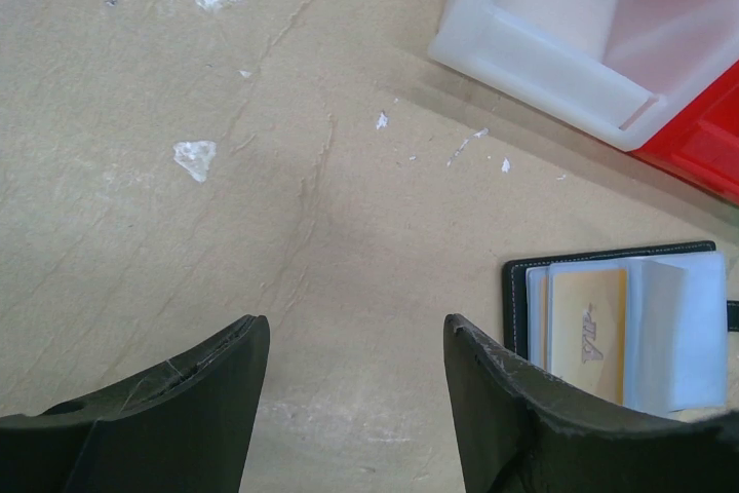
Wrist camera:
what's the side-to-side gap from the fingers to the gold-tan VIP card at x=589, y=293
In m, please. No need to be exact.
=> 0.13 to the right
